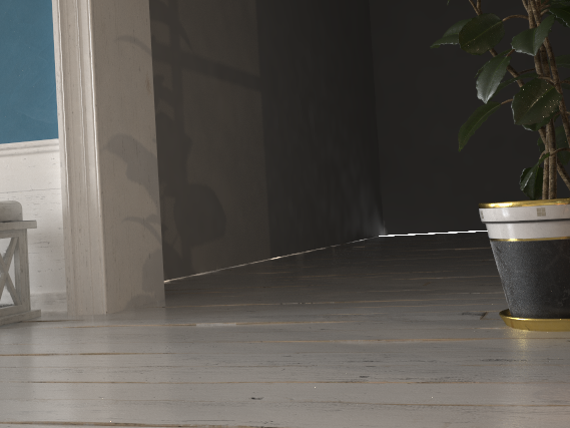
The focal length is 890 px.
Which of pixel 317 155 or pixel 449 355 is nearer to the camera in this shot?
pixel 449 355

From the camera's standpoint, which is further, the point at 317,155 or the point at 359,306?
the point at 317,155

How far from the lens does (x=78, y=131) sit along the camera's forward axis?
2972 mm

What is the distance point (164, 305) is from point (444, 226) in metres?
5.81

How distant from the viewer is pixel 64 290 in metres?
3.04

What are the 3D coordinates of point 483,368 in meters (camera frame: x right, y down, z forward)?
(0.36, 0.28, 1.61)

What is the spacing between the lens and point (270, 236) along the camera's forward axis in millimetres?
5744

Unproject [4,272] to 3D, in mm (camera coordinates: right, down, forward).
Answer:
(-896, 185, 2865)

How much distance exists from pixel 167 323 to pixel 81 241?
57 cm

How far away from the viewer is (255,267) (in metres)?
4.98

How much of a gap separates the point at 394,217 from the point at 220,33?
4055mm

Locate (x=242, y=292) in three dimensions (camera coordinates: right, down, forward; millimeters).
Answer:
(-163, 302, 3463)

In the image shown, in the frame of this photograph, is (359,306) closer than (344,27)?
Yes

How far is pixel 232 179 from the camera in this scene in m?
5.19

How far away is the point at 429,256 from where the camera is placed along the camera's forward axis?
16.4 ft

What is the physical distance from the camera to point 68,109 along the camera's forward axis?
2.98 m

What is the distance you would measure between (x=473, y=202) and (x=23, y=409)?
7.37 metres

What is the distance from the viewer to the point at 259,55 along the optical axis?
573 cm

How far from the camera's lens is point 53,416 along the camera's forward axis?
1.43 m

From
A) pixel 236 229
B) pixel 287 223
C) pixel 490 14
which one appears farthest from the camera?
pixel 287 223

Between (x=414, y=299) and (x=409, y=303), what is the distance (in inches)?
3.9

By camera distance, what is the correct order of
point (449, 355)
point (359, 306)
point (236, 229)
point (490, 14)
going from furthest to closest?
point (236, 229)
point (359, 306)
point (490, 14)
point (449, 355)

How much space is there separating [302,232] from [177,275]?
2.02 m
